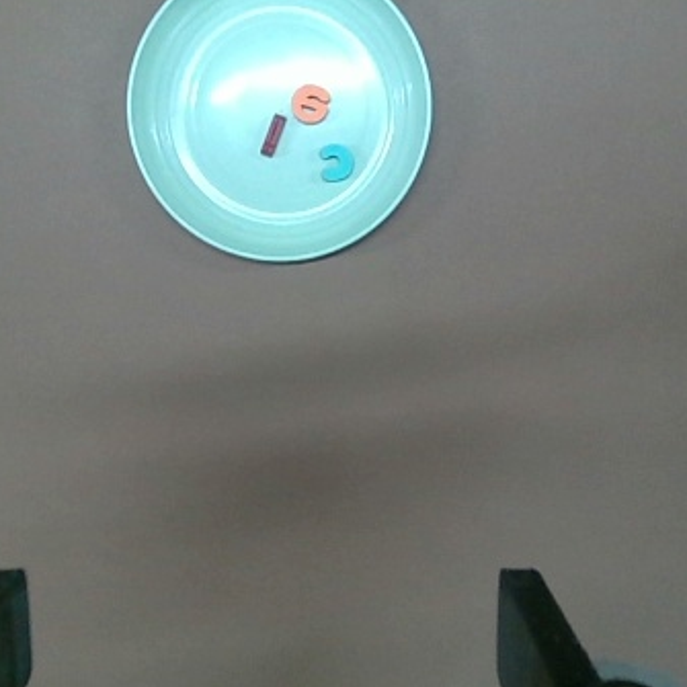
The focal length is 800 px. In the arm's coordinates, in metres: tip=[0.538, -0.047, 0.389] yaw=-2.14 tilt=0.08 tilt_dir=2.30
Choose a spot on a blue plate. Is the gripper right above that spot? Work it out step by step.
Blue plate: pixel (265, 25)
Where the gripper would land: (313, 282)
Error right in the picture ≈ -0.029 m
Error up in the picture ≈ 0.173 m
Picture right, in the arm's axes = (cos(yaw), sin(yaw)) = (cos(-2.14), sin(-2.14)) = (-0.539, -0.842)
Picture up, in the arm's axes = (-sin(yaw), cos(yaw)) = (0.842, -0.539)
Move = error right × picture right + error up × picture up = -0.029 × (-0.539, -0.842) + 0.173 × (0.842, -0.539) = (0.161, -0.069) m
Target = tip + move = (0.538, -0.047) + (0.161, -0.069) = (0.699, -0.116) m
Length of the move = √(0.161² + (-0.069)²) = 0.175 m
Lined up (within 0.02 m)? 0.175 ≥ 0.02, so no
